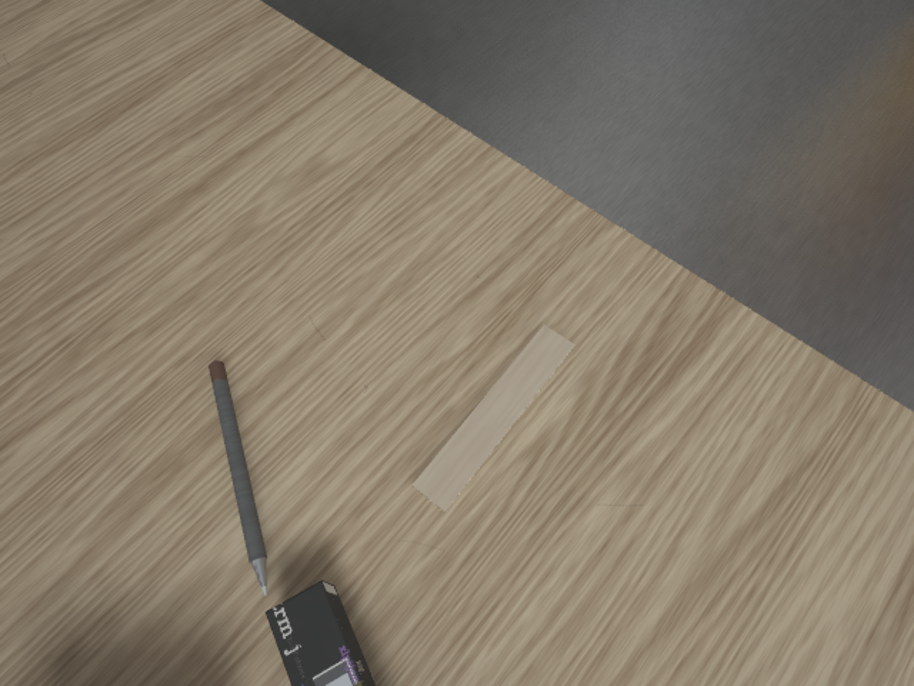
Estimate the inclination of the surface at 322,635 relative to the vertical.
90°.
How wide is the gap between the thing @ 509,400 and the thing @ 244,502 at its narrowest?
7.2 cm.
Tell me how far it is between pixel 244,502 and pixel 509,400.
13.5 cm.
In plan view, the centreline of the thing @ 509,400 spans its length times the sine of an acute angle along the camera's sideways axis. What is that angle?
40°.
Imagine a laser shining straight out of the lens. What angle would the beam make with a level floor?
63°.
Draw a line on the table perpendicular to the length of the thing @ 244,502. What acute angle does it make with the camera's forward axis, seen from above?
69°.
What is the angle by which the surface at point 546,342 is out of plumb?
90°.
